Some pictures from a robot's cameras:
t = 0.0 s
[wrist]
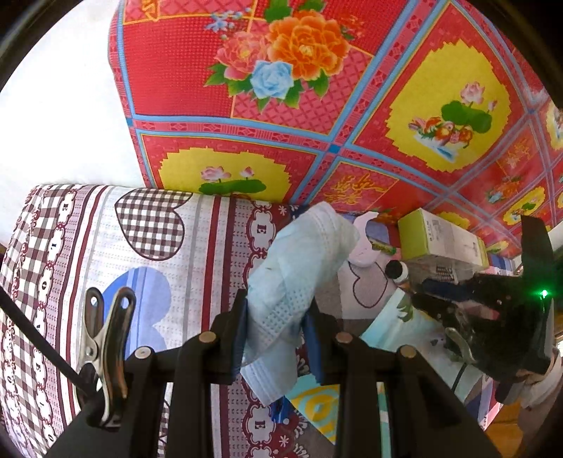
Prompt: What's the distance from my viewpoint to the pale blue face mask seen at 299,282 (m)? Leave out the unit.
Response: 0.103

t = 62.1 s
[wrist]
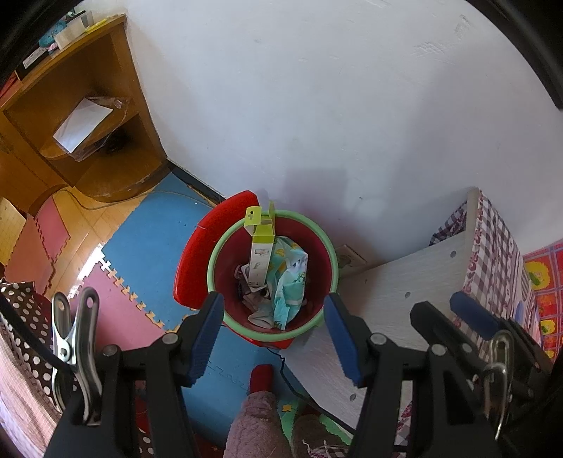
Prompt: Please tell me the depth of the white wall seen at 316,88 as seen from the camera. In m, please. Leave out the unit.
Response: 0.255

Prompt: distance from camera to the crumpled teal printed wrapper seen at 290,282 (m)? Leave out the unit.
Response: 0.395

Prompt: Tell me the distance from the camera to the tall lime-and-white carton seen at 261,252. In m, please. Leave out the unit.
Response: 0.427

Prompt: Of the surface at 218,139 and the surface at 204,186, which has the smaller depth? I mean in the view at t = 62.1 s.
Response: surface at 218,139

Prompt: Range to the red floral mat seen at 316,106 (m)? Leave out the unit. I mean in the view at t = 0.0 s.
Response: 0.107

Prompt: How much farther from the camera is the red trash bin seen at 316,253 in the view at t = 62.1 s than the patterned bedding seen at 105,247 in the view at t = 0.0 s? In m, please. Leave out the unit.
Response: 0.313

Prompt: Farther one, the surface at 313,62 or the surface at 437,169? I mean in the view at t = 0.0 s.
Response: surface at 437,169

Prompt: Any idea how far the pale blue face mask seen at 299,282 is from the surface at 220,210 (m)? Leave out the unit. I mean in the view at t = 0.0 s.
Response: 0.101

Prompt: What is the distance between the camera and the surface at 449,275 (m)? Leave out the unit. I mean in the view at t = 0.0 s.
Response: 0.224

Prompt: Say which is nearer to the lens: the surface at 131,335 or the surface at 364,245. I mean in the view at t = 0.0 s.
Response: surface at 131,335

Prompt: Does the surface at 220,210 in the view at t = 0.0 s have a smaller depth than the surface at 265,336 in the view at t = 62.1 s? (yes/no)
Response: yes

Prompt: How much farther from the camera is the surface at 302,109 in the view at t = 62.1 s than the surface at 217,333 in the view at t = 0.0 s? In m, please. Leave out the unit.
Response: 0.223

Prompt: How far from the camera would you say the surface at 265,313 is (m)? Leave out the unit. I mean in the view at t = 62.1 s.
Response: 0.470

